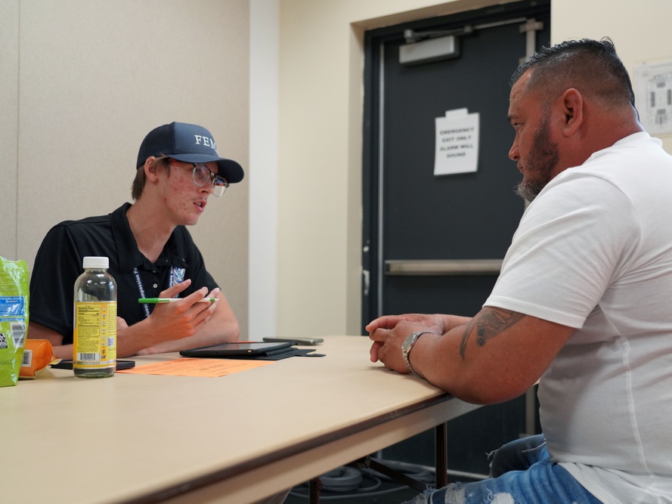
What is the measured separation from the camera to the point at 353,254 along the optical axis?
3431 mm

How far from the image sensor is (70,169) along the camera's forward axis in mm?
2443

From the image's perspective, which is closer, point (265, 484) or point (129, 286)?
point (265, 484)

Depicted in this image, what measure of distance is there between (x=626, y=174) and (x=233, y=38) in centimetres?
265

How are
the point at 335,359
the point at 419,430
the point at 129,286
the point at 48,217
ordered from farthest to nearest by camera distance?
1. the point at 48,217
2. the point at 129,286
3. the point at 335,359
4. the point at 419,430

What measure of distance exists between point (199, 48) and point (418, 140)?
48.0 inches

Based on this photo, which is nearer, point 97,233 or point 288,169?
point 97,233

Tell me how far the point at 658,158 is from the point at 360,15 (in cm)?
258

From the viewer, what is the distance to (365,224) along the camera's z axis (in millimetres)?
3526

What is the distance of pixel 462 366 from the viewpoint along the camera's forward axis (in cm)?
103

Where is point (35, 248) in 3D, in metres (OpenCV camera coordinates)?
(-1.09, -0.01, 2.32)

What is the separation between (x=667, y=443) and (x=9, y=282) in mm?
1110

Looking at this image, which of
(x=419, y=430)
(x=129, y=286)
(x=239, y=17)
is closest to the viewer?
(x=419, y=430)

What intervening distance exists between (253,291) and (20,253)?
4.46ft

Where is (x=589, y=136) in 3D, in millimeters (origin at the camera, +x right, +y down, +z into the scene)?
(493, -225, 1231)

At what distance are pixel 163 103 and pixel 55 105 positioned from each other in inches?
21.7

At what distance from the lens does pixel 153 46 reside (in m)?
2.81

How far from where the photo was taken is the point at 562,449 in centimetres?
104

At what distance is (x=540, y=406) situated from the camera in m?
1.15

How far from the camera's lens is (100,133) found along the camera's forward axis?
2.56m

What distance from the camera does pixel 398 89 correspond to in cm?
350

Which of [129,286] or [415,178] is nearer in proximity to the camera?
[129,286]

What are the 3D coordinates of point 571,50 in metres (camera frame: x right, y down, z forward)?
(0.48, -0.41, 1.29)
